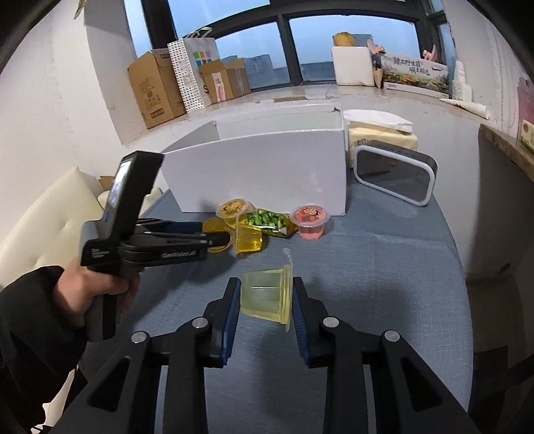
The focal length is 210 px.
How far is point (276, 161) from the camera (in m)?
0.24
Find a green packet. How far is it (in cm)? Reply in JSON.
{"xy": [273, 223], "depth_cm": 24.0}
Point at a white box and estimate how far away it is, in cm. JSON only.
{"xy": [282, 160], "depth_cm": 23.3}
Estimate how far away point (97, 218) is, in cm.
99.7
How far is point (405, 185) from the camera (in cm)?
24.4
